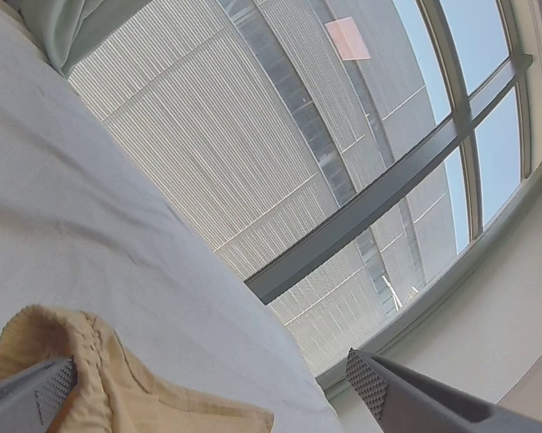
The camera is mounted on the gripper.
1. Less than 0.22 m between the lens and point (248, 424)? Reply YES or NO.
NO
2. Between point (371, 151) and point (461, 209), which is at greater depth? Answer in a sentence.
As for point (371, 151) and point (461, 209), the farther away is point (461, 209).
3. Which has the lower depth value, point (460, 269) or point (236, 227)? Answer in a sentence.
In this photo, of point (460, 269) and point (236, 227), the one closer to the camera is point (236, 227).
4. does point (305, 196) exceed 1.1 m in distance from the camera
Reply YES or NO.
YES
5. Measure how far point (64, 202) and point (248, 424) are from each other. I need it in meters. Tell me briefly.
Straight-line distance, point (64, 202) to point (248, 424): 0.40 m.
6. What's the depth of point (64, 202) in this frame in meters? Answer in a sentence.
The distance between the lens and point (64, 202) is 0.30 m.
